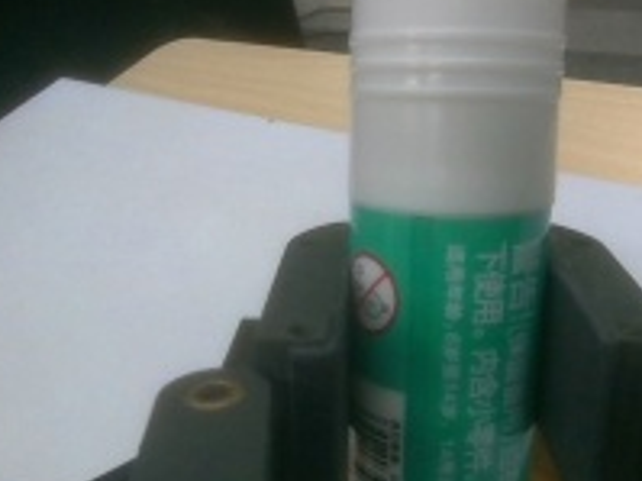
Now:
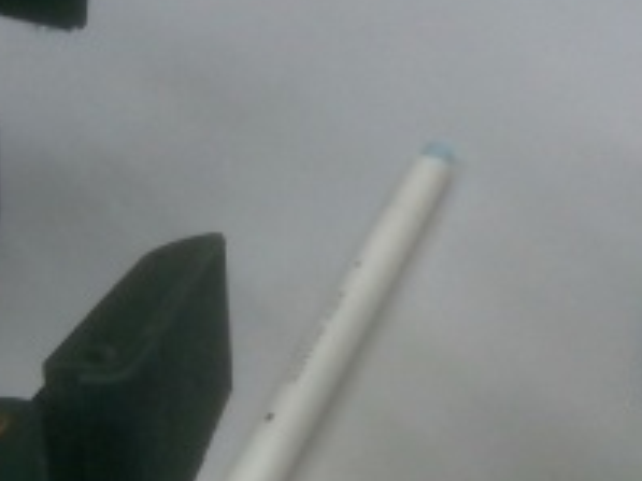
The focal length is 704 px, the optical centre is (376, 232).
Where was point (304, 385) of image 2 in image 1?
out of view
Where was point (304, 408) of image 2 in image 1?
out of view
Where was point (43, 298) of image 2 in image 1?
out of view
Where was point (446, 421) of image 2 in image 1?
out of view
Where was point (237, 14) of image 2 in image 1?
out of view
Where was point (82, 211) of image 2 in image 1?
out of view
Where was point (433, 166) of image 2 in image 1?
out of view
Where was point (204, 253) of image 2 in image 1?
on the gripper
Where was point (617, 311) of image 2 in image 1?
out of view
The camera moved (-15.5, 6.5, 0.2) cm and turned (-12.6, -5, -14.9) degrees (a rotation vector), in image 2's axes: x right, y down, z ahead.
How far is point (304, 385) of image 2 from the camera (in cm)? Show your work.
In image 1: out of view, so can't triangulate
Depth by eye: about 17.2 cm
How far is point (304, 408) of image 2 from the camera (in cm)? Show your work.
In image 1: out of view, so can't triangulate
Depth by eye: about 17.0 cm
